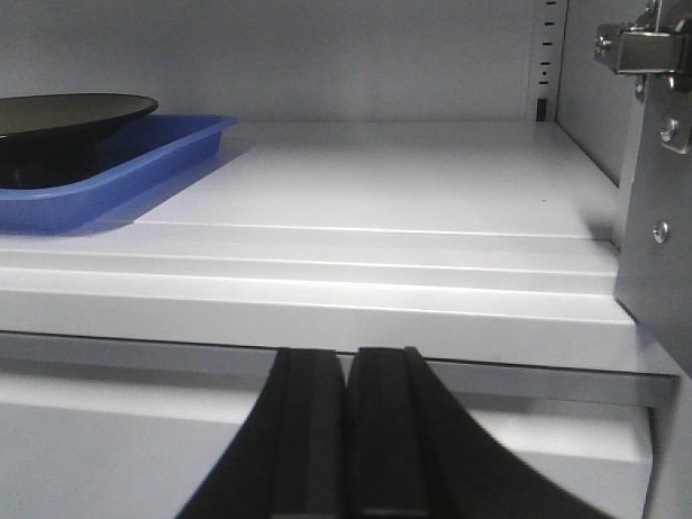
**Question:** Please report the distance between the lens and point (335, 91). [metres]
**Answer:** 0.653

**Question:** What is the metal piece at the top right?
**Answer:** A hinge or bracket

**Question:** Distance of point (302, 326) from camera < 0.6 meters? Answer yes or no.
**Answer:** yes

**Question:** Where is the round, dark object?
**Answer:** In the blue tray

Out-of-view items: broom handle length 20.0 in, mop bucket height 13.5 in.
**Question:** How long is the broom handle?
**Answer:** The broom handle is 20.0 in long.

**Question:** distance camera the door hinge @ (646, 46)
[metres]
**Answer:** 0.190

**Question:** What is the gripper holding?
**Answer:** Nothing

